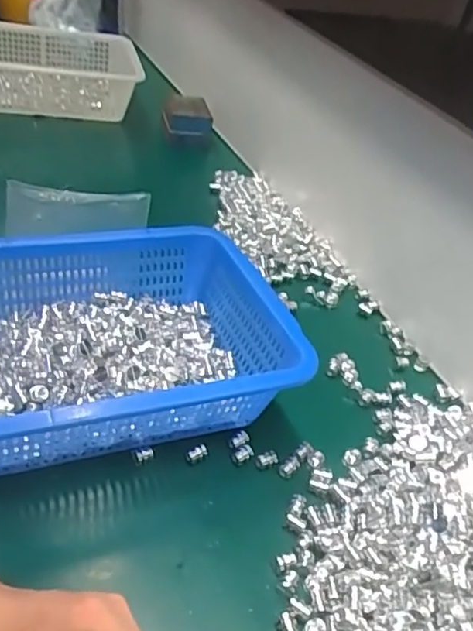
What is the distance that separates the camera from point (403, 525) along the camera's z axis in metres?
0.462

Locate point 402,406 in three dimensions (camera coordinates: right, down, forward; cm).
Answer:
(16.5, 9.1, 59.6)

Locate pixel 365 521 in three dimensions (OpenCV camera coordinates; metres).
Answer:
(0.102, 0.164, 0.469)

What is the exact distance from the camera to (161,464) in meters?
0.483

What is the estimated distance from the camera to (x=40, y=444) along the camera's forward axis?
1.382 feet

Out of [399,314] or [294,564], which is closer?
[294,564]

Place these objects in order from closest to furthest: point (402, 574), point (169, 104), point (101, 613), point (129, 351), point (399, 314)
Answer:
point (101, 613) → point (402, 574) → point (129, 351) → point (399, 314) → point (169, 104)

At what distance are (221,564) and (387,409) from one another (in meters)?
0.244

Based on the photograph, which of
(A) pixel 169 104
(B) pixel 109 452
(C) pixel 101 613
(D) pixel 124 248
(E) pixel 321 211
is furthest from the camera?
(A) pixel 169 104

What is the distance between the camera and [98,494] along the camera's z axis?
47.4cm

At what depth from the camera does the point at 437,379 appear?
0.647 meters

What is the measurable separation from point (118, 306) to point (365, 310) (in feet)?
1.005

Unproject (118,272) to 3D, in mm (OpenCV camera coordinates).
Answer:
(-117, -42, 584)

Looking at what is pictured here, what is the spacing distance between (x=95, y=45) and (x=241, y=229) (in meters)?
0.530

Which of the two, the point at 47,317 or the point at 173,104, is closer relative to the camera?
the point at 47,317

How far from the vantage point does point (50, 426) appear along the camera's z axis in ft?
1.221

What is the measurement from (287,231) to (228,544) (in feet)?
1.545

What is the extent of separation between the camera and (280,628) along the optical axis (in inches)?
15.43

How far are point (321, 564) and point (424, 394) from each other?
10.27 inches

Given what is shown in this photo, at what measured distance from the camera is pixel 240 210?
2.765 feet

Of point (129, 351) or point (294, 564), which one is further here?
point (129, 351)

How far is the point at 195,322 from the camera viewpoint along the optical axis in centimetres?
59.2

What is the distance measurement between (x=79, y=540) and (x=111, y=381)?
0.128m
